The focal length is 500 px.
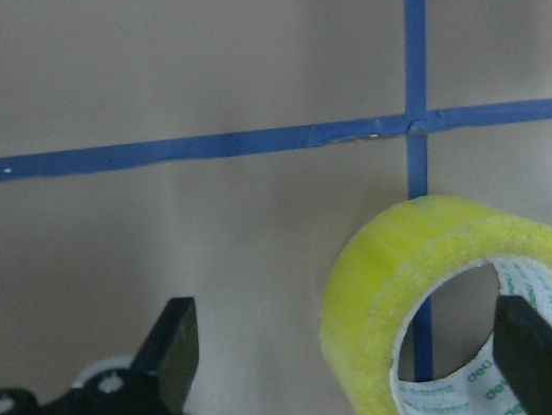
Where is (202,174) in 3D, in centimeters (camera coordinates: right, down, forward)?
(-3.0, -1.4, 20.6)

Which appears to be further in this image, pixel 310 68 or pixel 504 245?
pixel 310 68

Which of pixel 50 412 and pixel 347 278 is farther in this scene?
pixel 347 278

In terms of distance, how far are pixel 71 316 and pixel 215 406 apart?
0.244 feet

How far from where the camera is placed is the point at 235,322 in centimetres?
22.2

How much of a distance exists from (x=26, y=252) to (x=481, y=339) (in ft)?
0.696

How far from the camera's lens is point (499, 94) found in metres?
0.221

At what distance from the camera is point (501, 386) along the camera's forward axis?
0.222 metres

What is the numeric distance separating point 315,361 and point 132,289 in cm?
8.9

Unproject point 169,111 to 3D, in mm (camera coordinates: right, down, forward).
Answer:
(-42, -38, 199)

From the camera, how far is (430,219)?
0.194 meters

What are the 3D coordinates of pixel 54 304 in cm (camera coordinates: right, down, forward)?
(-8.9, 3.9, 20.8)

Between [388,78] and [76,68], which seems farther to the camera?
[388,78]

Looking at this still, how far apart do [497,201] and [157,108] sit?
161mm

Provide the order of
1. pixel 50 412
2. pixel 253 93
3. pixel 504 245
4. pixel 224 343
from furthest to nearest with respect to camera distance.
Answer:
pixel 224 343
pixel 253 93
pixel 504 245
pixel 50 412

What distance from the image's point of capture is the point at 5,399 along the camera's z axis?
0.099 meters

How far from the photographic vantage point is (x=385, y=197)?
8.73 inches

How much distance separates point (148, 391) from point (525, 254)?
14.3 centimetres

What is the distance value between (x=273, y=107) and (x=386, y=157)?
55 millimetres

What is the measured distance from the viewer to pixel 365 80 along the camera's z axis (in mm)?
209

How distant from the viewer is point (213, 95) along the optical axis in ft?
0.656

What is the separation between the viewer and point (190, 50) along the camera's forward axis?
195 millimetres

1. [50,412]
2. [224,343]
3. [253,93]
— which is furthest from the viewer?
[224,343]
